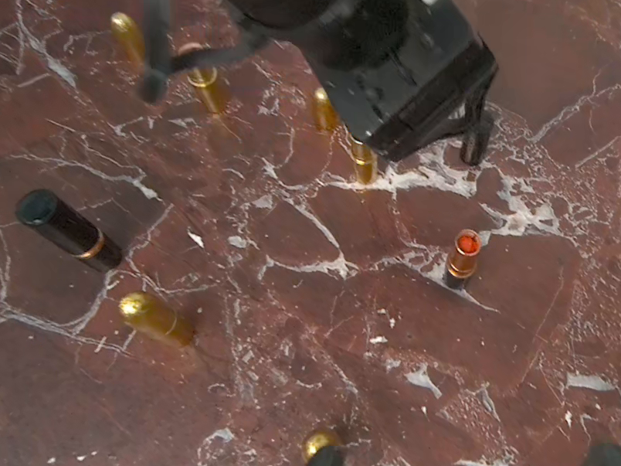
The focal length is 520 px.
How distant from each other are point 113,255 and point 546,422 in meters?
0.305

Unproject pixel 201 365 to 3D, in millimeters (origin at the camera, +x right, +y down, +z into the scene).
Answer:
(-62, 76, 374)

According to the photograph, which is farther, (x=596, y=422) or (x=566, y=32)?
(x=566, y=32)

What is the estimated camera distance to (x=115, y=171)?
433mm

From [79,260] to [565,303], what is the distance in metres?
0.334

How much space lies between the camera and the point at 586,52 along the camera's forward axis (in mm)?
419

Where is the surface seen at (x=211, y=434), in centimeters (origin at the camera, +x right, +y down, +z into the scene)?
(-5.3, 11.1, 35.9)

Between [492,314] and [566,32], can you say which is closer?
[492,314]

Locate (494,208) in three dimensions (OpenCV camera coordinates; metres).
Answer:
(0.140, -0.017, 0.381)

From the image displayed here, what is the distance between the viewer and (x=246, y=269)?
0.392 metres

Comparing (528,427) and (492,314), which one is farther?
(492,314)

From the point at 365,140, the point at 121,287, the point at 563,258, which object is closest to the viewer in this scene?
the point at 365,140

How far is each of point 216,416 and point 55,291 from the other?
0.134 meters

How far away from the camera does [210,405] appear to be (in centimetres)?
36.4

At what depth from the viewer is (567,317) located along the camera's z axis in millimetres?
345

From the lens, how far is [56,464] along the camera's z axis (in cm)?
36.7

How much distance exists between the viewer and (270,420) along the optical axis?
355 mm

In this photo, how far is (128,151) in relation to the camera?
438 mm

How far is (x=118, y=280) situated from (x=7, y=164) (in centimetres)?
12.1

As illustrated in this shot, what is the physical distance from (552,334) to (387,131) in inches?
8.29

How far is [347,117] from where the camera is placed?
0.226 m

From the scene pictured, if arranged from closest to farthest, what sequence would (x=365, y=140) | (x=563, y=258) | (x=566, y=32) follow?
(x=365, y=140)
(x=563, y=258)
(x=566, y=32)

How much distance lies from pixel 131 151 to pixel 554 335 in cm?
33.5
